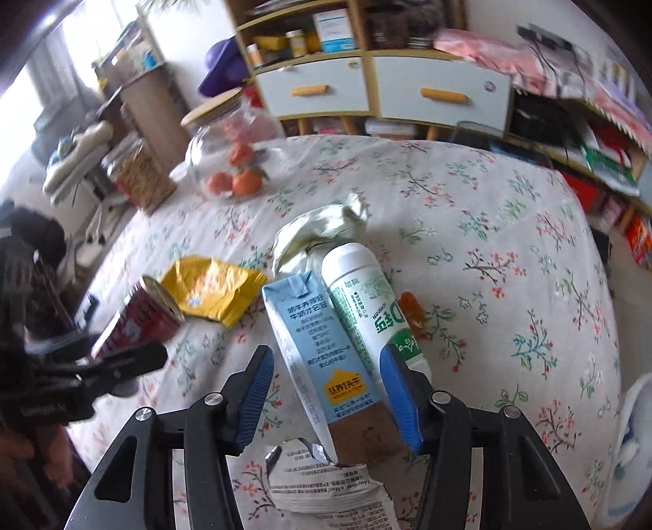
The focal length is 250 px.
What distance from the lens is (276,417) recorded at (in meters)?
0.16

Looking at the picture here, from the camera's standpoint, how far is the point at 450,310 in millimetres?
173

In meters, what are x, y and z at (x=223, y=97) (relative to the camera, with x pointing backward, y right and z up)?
(-0.214, -0.123, 0.222)

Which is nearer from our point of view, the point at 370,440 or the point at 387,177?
the point at 370,440

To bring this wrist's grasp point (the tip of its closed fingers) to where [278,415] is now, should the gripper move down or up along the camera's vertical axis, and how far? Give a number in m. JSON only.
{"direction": "down", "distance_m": 0.055}

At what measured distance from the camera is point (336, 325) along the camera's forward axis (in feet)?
0.44

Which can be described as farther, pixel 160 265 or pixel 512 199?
pixel 160 265

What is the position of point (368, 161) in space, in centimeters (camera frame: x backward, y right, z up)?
(-27.9, 5.1, 15.4)

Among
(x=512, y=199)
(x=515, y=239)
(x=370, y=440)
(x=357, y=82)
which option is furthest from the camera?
(x=357, y=82)

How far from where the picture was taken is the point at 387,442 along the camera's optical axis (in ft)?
0.35

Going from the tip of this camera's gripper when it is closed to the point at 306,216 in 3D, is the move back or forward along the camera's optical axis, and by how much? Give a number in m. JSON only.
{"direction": "forward", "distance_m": 0.059}

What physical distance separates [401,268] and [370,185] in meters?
0.11

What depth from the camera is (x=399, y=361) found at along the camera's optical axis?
101mm

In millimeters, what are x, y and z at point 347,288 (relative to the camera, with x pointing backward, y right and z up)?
(-143, 12, -1)

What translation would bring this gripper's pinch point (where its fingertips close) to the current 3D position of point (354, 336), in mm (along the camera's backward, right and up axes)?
(-5, 14, 10)

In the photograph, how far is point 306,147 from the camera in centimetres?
31.8

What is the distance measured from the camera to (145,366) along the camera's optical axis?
0.12 meters

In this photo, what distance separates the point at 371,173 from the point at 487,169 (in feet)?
0.49

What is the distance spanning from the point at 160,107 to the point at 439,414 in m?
1.70

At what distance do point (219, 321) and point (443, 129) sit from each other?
76.2cm

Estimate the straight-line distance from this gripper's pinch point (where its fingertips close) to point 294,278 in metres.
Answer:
0.05

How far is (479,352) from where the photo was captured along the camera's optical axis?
0.15 meters

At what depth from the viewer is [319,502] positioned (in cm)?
8.6

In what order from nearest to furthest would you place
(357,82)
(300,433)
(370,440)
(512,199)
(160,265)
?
(370,440), (300,433), (512,199), (160,265), (357,82)

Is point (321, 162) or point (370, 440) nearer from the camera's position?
point (370, 440)

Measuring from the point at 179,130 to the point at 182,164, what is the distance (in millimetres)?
1128

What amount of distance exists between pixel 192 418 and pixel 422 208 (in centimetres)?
24.5
